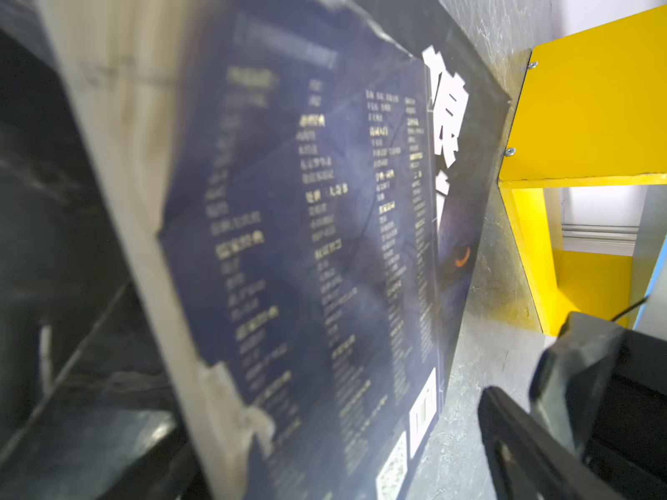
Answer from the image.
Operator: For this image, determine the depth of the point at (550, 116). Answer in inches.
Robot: about 10.9 inches
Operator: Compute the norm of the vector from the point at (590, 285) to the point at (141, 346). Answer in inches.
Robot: about 31.4 inches
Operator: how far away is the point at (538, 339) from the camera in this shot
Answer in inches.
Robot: about 21.7 inches
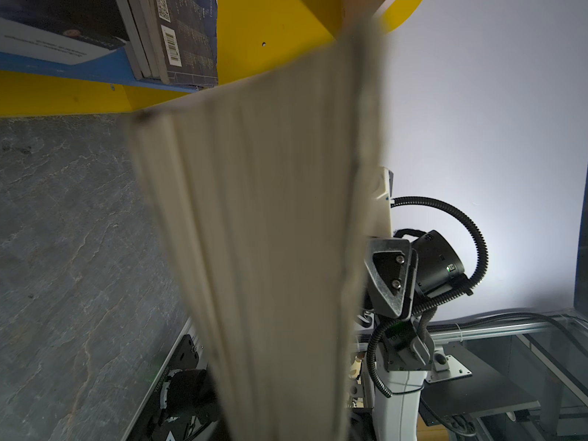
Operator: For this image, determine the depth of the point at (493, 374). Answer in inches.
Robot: about 26.3 inches
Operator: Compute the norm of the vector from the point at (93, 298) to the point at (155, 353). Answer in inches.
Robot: about 5.9 inches
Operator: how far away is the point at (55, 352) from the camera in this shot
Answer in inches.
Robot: about 10.0 inches
